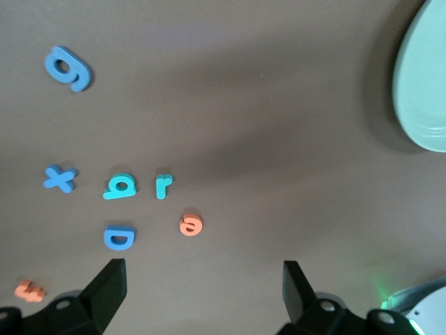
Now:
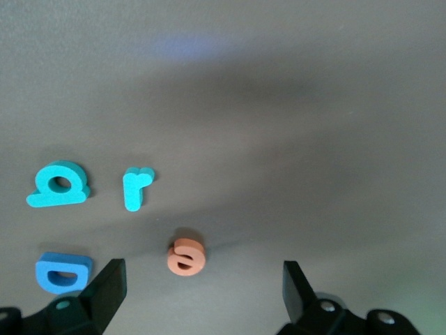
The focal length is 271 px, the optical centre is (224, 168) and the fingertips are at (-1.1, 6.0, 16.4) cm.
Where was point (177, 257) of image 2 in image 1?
[185, 224]
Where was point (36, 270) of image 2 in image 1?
[104, 236]
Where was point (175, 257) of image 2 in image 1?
[184, 225]
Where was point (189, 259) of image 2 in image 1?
[192, 226]
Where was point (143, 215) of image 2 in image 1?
[165, 201]
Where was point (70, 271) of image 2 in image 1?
[124, 236]
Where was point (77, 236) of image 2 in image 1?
[128, 215]
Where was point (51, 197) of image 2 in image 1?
[116, 193]
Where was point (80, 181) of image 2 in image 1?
[133, 184]
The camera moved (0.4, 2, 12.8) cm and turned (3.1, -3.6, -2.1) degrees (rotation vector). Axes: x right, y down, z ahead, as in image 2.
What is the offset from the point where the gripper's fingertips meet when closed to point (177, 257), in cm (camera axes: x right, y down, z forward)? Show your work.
Match in image 1: (185, 224)
Lens distortion: small
Without the rotation = (185, 224) rotated by (-3.1, 3.6, 2.1) degrees = (200, 238)
Disparity in x = 200 - 177 = 23 px
Pixels from centre = 200 - 224 = -24 px
Depth = (focal length * move right - pixels from centre * move ahead) / disparity = (271 * 0.4 - (-24) * 12.8) / 23 = (108.4 - (-307.2)) / 23 = 415.6 / 23 = 18.1 cm
Right of the camera = (x - centre x) * depth / focal length = (177 - 224) * 18.1 / 271 = -3.1 cm
Down from the camera = (y - centre y) * depth / focal length = (257 - 168) * 18.1 / 271 = 5.9 cm
Offset = (right, down, depth) - fingertips = (-3.1, 5.9, 18.1) - (-1.1, 6.0, 16.4) = (-2.0, -0.1, 1.7) cm
Would the fingertips close on that exact spot? no
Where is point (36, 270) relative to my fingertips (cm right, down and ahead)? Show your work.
Match in image 1: (104, 236)
Lens distortion: small
Without the rotation = (104, 236) rotated by (-3.1, 3.6, 2.1) degrees = (120, 246)
Disparity in x = 120 - 36 = 84 px
Pixels from centre = 120 - 224 = -104 px
Depth = (focal length * move right - pixels from centre * move ahead) / disparity = (271 * 0.4 - (-104) * 12.8) / 84 = (108.4 - (-1331.2)) / 84 = 1439.6 / 84 = 17.1 cm
Right of the camera ≈ -12.1 cm
Down from the camera ≈ 6.5 cm
Offset = (right, down, depth) - fingertips = (-12.1, 6.5, 17.1) - (-1.1, 6.0, 16.4) = (-11.0, 0.5, 0.7) cm
Would the fingertips close on that exact spot? no
